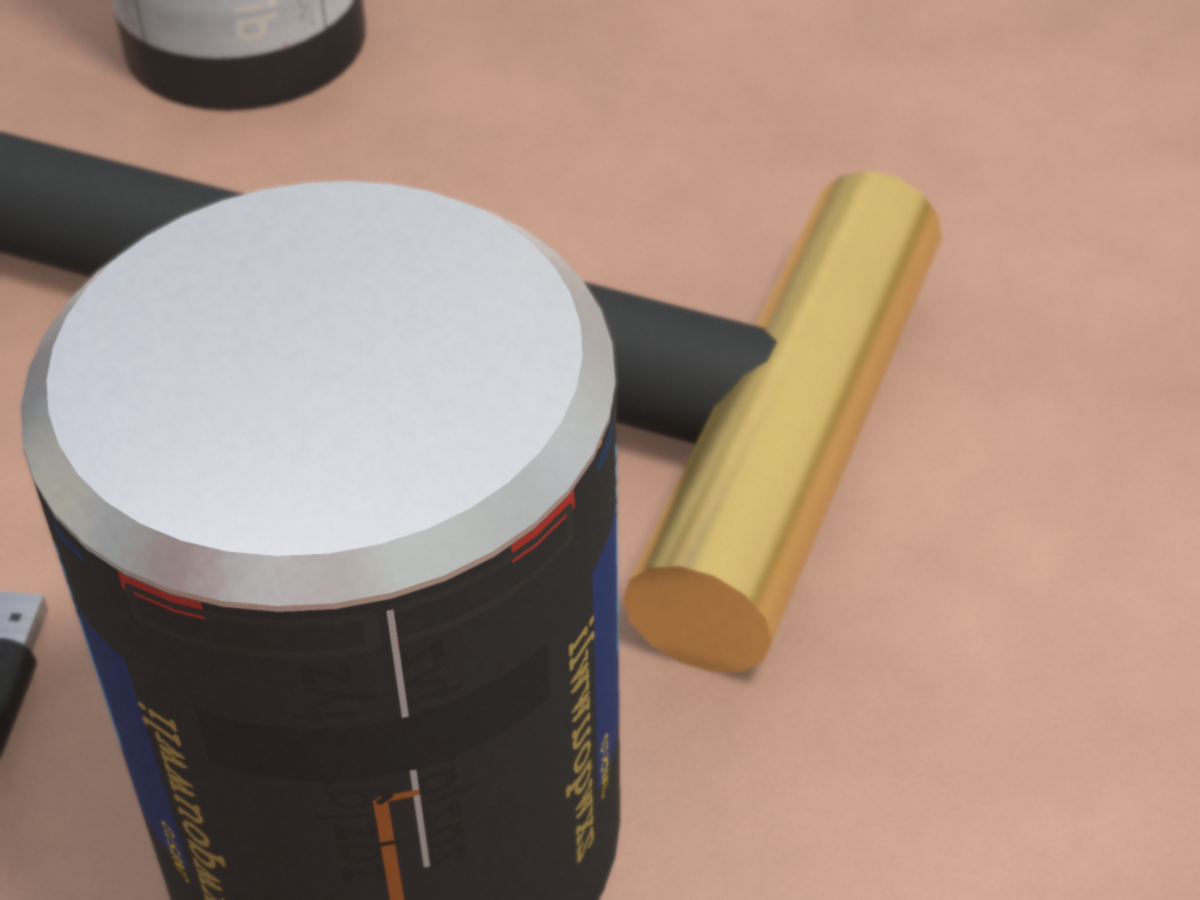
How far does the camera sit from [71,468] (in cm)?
23.6

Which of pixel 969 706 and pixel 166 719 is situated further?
pixel 969 706

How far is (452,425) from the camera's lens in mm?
239

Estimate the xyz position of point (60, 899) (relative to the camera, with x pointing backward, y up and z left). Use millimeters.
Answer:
(-321, -72, 86)

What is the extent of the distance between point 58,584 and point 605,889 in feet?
0.388

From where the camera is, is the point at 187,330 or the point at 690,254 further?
the point at 690,254

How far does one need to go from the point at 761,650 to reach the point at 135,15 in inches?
8.50

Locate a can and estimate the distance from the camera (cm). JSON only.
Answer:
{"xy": [345, 545], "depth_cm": 22.7}

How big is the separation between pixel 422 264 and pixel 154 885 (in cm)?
12.4

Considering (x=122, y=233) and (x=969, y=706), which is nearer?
(x=969, y=706)

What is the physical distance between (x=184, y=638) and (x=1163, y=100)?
304 mm

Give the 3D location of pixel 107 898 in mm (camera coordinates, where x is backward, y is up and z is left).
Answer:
(-321, -72, 79)

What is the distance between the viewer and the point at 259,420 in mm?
240

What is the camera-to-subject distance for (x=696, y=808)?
0.331 metres

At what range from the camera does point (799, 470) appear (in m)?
0.350

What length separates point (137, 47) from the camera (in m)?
0.458

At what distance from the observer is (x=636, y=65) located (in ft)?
1.545

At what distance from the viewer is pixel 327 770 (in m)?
0.250
